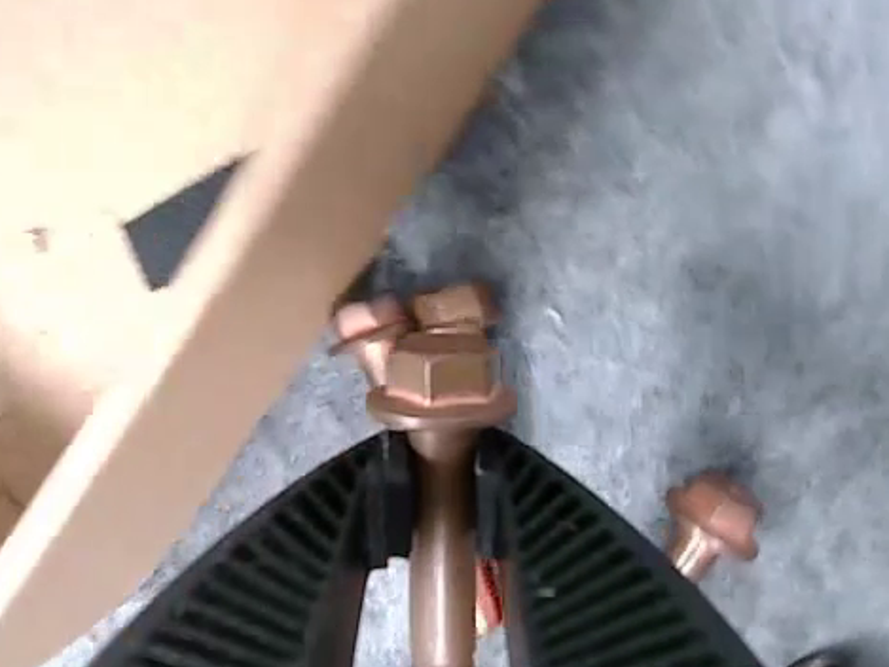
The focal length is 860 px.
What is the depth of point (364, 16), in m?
0.117
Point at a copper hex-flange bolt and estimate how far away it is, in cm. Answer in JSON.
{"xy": [717, 512], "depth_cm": 16.4}
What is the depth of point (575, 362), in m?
0.178
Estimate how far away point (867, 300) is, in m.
0.163
